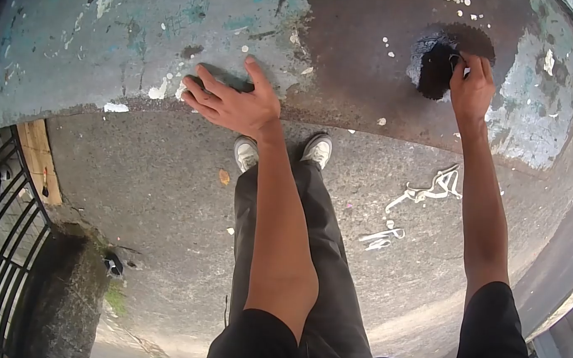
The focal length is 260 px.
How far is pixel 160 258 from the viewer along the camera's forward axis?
1435mm

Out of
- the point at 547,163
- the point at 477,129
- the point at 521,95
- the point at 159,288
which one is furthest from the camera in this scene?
the point at 159,288

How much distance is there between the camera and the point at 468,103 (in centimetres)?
31.7

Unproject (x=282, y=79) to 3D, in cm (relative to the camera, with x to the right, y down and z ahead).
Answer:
(-1.1, -15.5, 38.1)

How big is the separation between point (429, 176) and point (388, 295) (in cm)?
124.2

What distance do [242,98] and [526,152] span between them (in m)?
0.71

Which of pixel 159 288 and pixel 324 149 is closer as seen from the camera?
pixel 324 149

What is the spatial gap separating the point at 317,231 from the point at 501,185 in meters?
1.42

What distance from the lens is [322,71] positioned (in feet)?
1.23

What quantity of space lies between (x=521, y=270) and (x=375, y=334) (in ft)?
8.12

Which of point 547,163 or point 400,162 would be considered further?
point 400,162

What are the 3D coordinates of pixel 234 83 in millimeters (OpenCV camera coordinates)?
(-86, -149, 380)

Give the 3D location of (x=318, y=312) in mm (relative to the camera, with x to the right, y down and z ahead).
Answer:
(64, 304, 529)

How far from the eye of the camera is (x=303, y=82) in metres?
0.39

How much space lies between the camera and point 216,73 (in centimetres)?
36.9

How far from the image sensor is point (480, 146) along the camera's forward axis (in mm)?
313

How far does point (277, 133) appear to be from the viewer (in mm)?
378

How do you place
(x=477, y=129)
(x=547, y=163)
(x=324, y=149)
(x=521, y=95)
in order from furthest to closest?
(x=324, y=149), (x=547, y=163), (x=521, y=95), (x=477, y=129)

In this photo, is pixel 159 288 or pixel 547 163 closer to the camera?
pixel 547 163

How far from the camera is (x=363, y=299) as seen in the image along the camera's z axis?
1867mm

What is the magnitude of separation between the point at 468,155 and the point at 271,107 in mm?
320

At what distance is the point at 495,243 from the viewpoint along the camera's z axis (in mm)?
259

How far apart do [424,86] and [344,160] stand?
2.326 feet
